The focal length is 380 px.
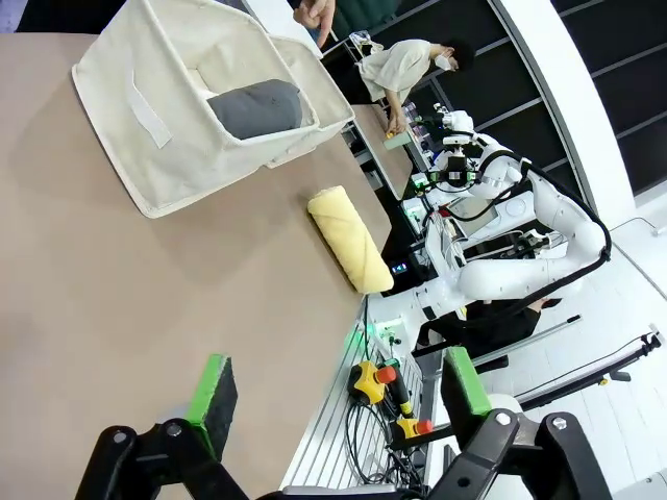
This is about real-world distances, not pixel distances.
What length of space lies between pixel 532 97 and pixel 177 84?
4346 mm

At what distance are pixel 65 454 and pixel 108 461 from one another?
0.667 feet

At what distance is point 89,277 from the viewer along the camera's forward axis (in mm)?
283

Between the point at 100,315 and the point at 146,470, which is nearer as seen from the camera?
the point at 146,470

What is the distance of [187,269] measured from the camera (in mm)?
393

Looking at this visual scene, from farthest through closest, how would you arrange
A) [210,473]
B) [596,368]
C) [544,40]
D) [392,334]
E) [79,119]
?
1. [544,40]
2. [392,334]
3. [596,368]
4. [79,119]
5. [210,473]

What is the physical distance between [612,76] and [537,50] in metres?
0.909

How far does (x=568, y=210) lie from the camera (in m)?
0.837

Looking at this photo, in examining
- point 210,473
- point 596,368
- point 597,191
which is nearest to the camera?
point 210,473

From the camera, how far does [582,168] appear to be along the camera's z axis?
11.462 feet

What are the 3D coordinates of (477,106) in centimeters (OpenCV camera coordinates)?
(166.0, -169.6, 385.4)

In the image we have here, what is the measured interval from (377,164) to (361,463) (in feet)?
5.501

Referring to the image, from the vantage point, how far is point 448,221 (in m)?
3.318

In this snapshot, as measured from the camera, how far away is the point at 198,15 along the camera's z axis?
0.405 m

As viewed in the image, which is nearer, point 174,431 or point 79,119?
point 174,431

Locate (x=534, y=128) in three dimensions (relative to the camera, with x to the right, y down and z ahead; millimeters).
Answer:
(2294, -1445, 3700)

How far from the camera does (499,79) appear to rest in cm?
362.7

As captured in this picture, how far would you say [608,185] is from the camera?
340.5cm

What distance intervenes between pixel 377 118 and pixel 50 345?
2.805m

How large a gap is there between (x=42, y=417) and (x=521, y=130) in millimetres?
4553

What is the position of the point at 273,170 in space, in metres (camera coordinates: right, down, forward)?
(-0.104, -0.154, 0.663)

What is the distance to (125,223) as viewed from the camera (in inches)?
13.41
